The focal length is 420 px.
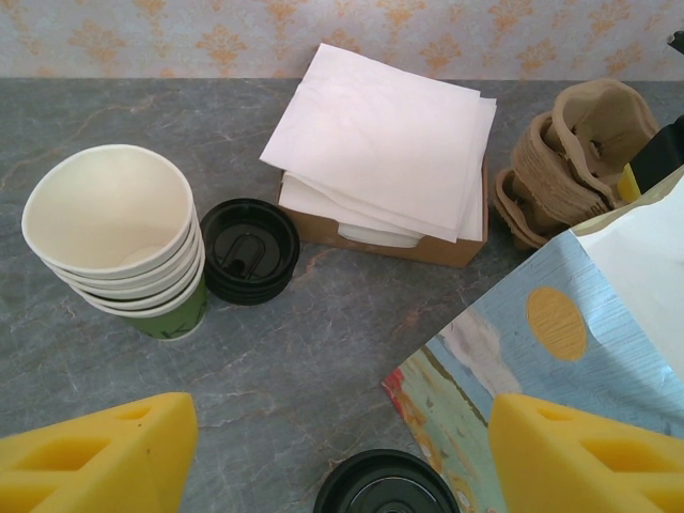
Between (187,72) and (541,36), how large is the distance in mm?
470

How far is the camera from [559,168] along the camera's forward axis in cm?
36.1

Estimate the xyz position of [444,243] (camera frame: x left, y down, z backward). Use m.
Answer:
(-0.104, -0.014, -0.409)

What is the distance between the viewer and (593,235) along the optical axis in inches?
6.02

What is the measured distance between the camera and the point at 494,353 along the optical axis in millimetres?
210

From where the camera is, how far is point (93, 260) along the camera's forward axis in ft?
0.932

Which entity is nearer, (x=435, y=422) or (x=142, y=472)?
(x=142, y=472)

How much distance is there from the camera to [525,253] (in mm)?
471

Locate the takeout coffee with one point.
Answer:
[385,494]

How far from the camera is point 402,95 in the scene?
47.4cm

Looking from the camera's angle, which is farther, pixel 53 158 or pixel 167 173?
pixel 53 158

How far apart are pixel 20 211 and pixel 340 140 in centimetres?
32.7

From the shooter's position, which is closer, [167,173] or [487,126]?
[167,173]

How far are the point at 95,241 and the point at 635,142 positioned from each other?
1.499 feet

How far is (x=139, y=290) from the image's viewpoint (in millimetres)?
249

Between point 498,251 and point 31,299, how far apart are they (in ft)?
1.533

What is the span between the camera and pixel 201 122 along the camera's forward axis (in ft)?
1.632

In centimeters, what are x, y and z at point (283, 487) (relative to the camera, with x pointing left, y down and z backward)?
(4.2, 18.5, -33.4)
